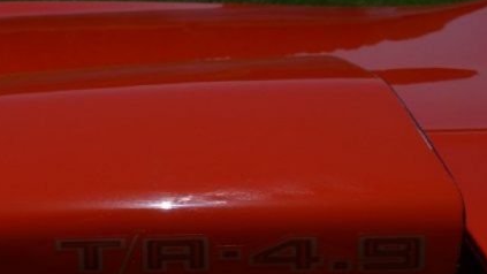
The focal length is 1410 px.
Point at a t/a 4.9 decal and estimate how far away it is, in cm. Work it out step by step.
Location: (255, 259)
Edge pixels: (54, 245), (424, 256)
Size in pixels = sqrt((424 - 54)^2 + (256 - 245)^2) = 370 px
Physical size ≈ 26.6 cm
Distance = focal length * physical size / size in pixels = 1410 * 26.6 / 370 = 101.4 cm
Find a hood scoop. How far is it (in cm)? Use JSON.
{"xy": [109, 203], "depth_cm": 101.4}
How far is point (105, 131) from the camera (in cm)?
107.2
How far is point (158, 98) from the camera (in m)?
1.126
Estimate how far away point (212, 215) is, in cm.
100.9
